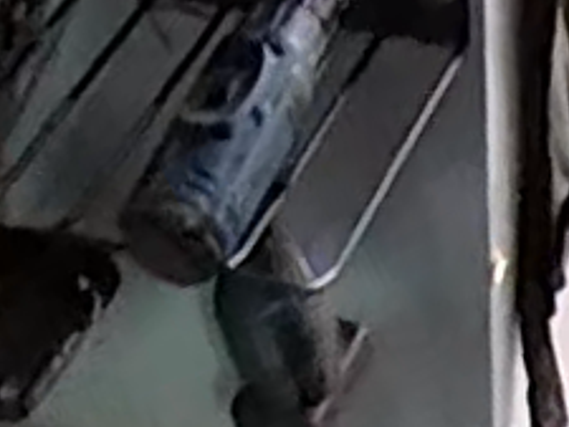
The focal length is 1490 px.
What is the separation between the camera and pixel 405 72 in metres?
0.762

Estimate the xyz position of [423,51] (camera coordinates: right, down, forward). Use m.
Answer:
(0.071, -0.083, 0.758)

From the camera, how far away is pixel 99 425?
1082 mm

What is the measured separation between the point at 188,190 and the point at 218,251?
0.029 meters

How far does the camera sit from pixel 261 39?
68.9 cm

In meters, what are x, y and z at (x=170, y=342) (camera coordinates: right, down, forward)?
(-0.077, 0.088, 1.022)

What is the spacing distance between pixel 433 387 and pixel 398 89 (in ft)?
1.077

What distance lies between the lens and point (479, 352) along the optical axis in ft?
3.354

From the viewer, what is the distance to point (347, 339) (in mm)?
784

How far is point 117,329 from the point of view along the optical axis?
1.008 m

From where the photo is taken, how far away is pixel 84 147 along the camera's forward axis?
811 mm

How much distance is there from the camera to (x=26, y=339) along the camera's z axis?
2.800 ft

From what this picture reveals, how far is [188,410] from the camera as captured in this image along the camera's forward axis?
105.3 centimetres

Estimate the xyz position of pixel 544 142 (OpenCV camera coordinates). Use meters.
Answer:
(0.154, -0.042, 0.878)
